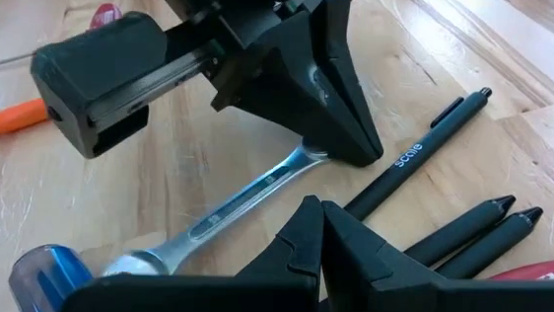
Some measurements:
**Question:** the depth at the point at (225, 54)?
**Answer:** ~13.0 cm.

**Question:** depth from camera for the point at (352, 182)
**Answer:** ~15.7 cm.

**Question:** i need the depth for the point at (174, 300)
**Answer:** ~3.4 cm.

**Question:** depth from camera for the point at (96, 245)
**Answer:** ~15.0 cm.

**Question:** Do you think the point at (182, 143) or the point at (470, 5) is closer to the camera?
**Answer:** The point at (182, 143).

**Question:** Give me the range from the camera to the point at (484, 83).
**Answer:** ~19.2 cm.

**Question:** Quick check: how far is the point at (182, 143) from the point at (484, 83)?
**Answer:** ~18.7 cm.

